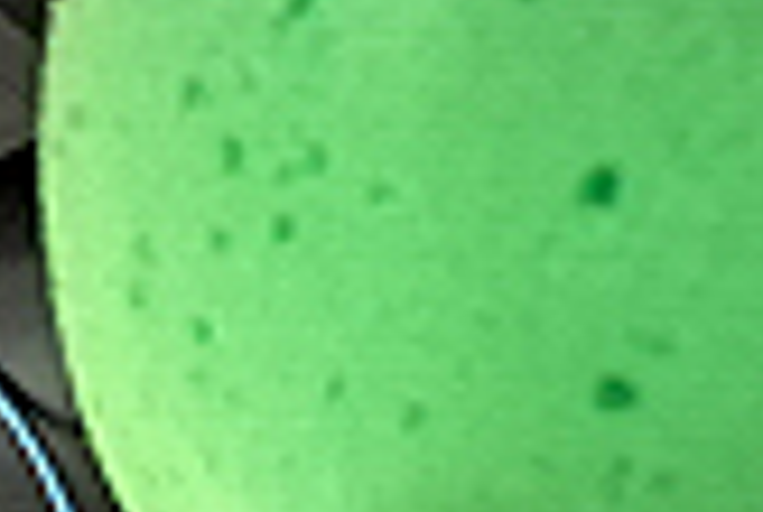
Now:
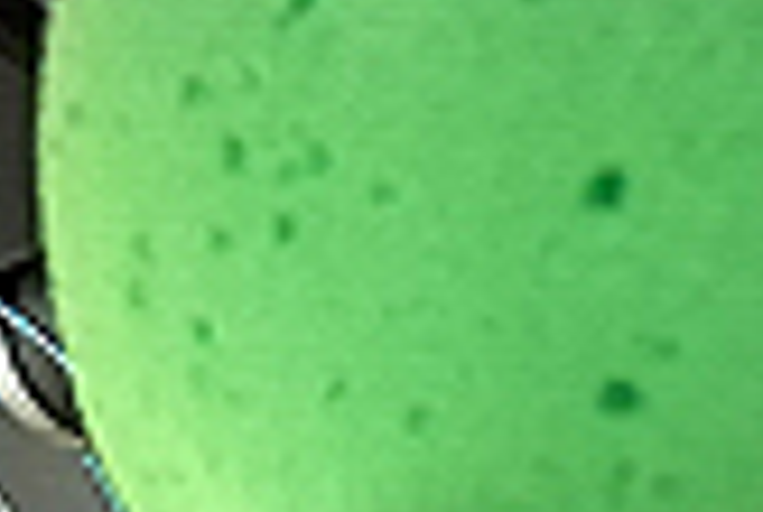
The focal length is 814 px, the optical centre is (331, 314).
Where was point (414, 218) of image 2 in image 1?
moved
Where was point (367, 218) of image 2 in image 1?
moved
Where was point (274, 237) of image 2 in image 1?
moved
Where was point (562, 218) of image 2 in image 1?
moved
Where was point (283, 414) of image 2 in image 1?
moved
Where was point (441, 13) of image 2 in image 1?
moved
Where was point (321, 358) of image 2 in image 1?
moved
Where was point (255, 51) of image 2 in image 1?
moved
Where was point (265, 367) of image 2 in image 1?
moved
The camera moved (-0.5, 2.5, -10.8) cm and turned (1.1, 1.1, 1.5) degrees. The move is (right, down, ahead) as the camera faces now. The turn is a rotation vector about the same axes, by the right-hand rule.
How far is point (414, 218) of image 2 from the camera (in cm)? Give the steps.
In image 1: it moved, so can't triangulate
Estimated depth ≈ 6.0 cm
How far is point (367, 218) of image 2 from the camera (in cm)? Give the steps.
In image 1: it moved, so can't triangulate
Estimated depth ≈ 6.3 cm
